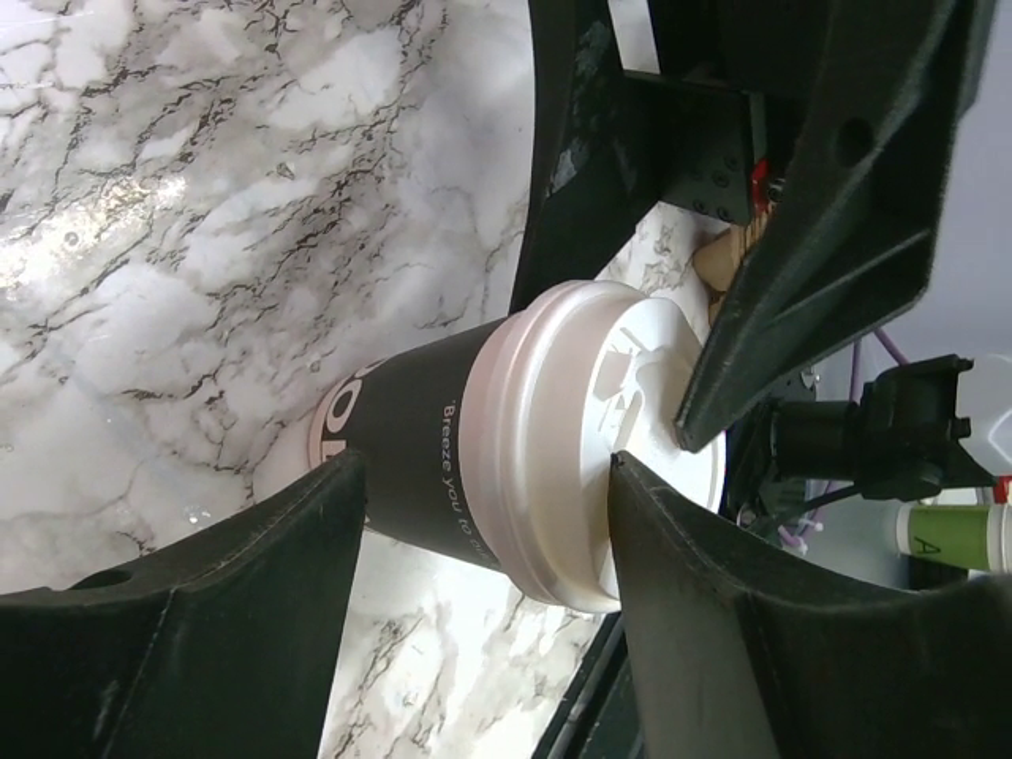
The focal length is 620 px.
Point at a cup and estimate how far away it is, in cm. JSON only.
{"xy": [490, 427], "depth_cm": 13.9}
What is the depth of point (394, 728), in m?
0.244
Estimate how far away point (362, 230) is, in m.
0.242
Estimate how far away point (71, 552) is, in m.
0.170
